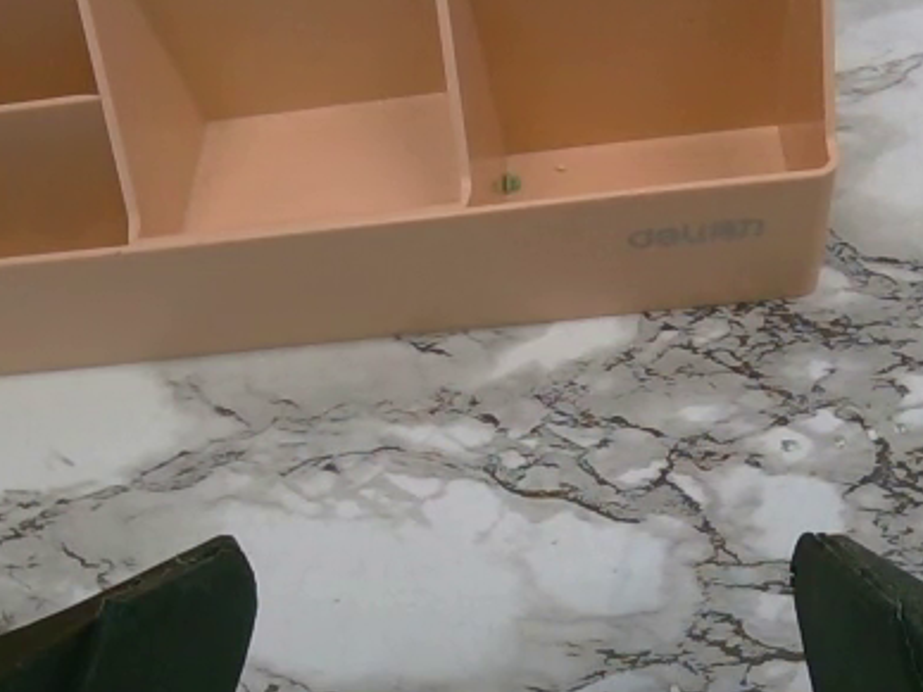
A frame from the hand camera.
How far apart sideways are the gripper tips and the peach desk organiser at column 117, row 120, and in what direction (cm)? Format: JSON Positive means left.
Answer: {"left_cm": 9.5}
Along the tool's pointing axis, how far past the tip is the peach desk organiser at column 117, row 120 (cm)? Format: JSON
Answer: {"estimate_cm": 11.3}
